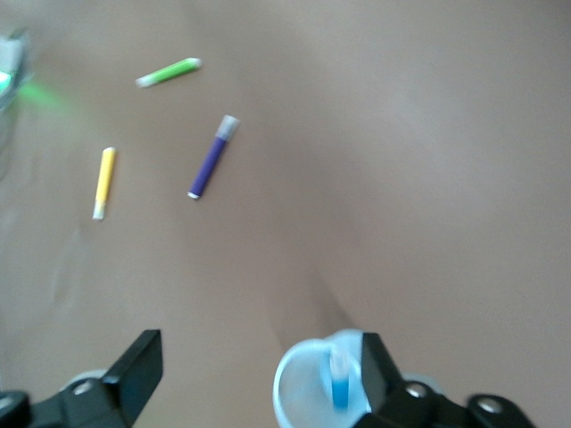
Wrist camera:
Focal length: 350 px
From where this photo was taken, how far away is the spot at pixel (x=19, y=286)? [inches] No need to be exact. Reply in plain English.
That's 29 inches.
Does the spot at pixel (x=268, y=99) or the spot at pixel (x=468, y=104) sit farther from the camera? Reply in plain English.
It's the spot at pixel (x=268, y=99).
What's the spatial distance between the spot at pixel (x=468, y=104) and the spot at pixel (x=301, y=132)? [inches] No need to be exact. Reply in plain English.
Approximately 8 inches.
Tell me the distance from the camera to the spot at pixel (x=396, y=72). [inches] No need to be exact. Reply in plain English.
It's roughly 15 inches from the lens.
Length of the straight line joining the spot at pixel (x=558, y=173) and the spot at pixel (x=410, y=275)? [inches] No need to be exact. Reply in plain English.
Estimated: 6 inches.
